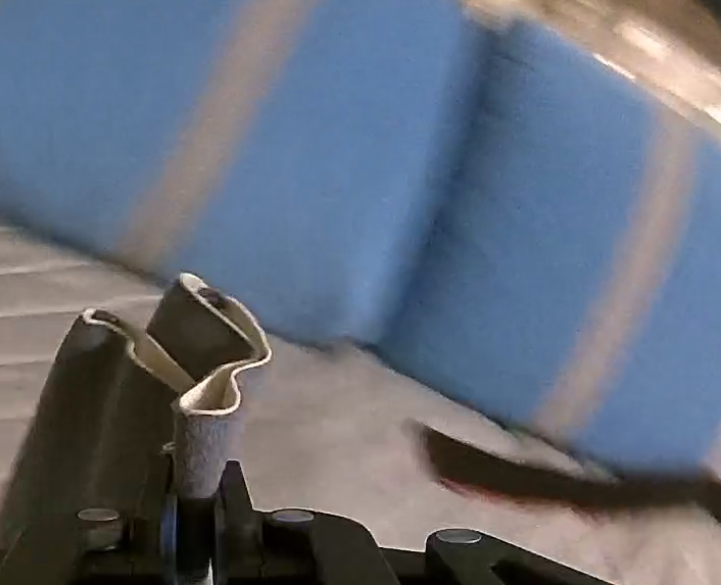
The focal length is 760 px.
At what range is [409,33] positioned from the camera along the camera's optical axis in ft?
1.915

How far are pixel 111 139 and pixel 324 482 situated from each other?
28.0 cm

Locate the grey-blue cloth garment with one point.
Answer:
[205,377]

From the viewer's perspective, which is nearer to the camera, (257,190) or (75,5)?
(75,5)

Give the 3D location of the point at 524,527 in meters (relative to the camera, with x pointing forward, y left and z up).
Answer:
(0.585, -0.138, -0.185)

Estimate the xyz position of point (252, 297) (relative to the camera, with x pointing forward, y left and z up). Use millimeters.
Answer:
(591, 84, -4)

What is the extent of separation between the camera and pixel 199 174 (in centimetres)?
54.1

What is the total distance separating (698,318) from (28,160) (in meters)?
0.596

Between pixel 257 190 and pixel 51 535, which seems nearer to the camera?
pixel 51 535

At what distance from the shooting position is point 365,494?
1.661ft

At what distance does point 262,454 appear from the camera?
48.3cm

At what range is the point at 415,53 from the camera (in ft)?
1.932

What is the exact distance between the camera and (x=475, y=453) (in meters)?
0.610

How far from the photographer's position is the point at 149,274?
0.578 metres

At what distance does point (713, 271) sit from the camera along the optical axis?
2.195 ft

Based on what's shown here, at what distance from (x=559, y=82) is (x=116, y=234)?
0.384 meters

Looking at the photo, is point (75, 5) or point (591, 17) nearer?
point (75, 5)

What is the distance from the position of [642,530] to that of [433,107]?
0.416 meters
